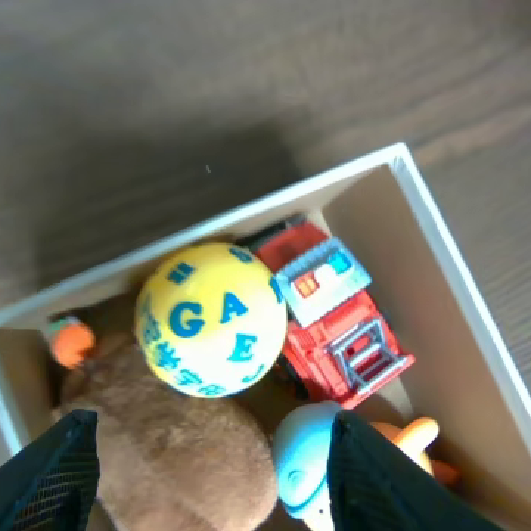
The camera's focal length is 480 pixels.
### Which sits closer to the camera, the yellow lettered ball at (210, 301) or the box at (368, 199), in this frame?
In the depth comparison of the yellow lettered ball at (210, 301) and the box at (368, 199), the closer one is the yellow lettered ball.

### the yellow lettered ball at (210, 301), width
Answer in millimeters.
For the yellow lettered ball at (210, 301), the width is 61 millimeters.

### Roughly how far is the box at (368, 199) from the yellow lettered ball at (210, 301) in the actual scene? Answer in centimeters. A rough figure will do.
The estimated distance from the yellow lettered ball at (210, 301) to the box at (368, 199) is 9 centimeters.

